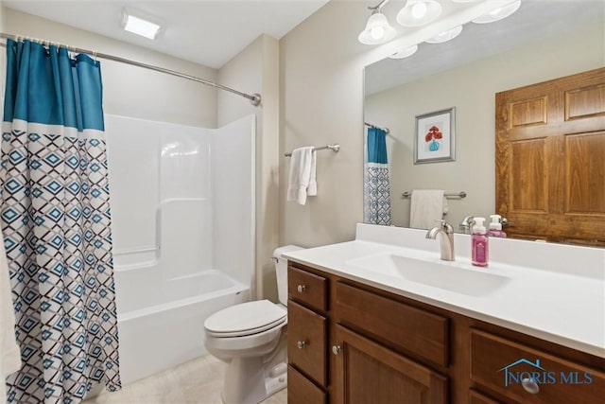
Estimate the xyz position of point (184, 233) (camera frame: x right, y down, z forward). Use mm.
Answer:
(-1090, 289, 2568)

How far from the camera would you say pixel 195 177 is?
8.67ft

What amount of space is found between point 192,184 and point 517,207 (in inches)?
96.3

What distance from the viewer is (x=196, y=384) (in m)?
1.68

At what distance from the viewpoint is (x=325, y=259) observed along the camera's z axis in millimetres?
1133

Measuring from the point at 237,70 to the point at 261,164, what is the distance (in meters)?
0.95

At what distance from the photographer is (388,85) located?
1.44 metres

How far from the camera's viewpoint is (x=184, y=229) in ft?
8.43

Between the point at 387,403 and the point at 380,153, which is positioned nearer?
the point at 387,403

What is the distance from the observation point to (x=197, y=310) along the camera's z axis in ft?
6.15

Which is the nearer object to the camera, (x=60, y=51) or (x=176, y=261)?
(x=60, y=51)

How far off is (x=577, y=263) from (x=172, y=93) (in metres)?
2.88

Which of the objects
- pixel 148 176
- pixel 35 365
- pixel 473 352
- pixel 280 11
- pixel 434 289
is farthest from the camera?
pixel 148 176

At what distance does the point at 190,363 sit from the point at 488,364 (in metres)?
1.86

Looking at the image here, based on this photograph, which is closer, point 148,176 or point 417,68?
point 417,68

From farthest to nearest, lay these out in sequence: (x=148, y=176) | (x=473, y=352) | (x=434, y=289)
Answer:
(x=148, y=176) > (x=434, y=289) > (x=473, y=352)

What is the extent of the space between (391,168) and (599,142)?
741 millimetres

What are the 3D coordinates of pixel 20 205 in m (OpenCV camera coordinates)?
(-1.29, 0.02, 1.27)

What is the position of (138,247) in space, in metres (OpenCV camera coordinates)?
(-1.38, 0.38, 2.34)

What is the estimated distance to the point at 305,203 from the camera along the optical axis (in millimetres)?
1918

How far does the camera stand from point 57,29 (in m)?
1.97

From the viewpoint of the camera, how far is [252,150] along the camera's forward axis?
2.16m

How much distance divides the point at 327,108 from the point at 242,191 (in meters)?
0.98
